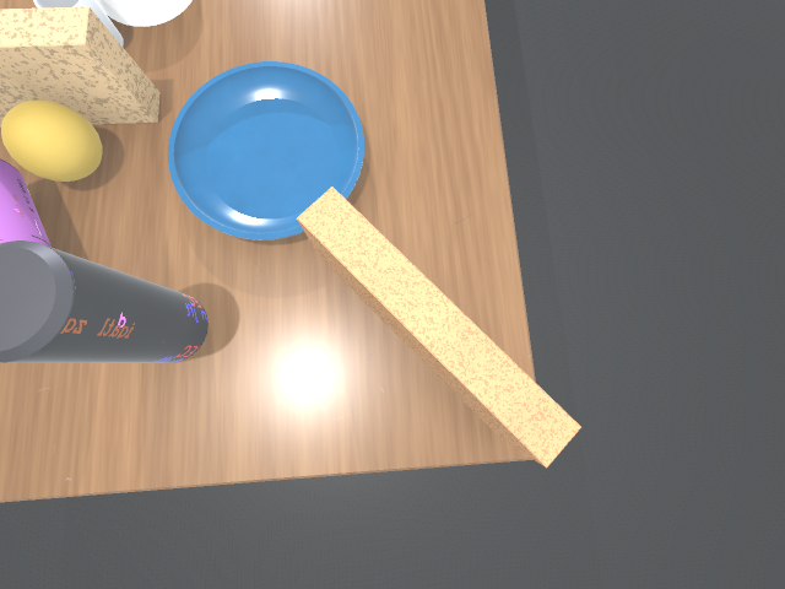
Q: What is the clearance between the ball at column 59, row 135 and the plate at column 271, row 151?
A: 5 centimeters
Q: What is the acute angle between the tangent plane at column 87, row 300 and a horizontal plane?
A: 90°
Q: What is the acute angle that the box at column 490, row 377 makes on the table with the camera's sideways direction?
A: 45°
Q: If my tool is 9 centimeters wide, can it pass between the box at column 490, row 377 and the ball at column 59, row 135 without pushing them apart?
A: Yes
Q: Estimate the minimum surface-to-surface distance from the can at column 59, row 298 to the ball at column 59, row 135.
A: 11 centimeters
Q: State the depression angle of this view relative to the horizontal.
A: 80°
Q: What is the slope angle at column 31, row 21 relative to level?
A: 0°
